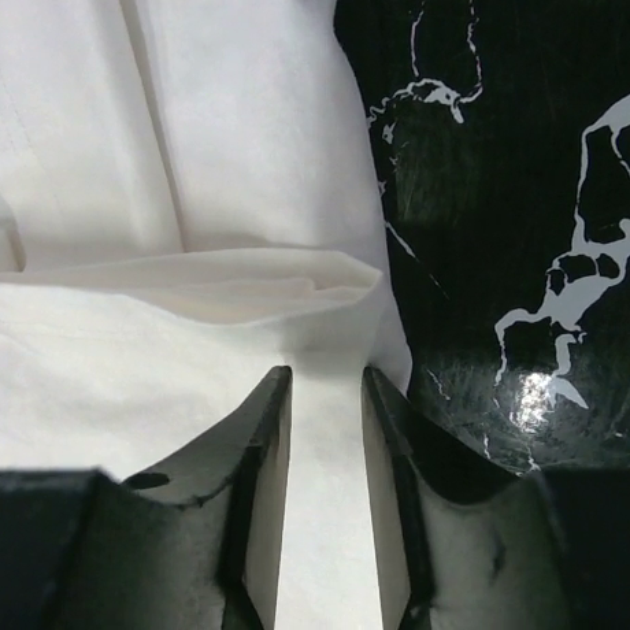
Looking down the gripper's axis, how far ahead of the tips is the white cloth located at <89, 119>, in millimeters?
Something like 59 mm.
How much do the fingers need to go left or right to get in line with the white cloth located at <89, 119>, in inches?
2.7 in to the left or so.
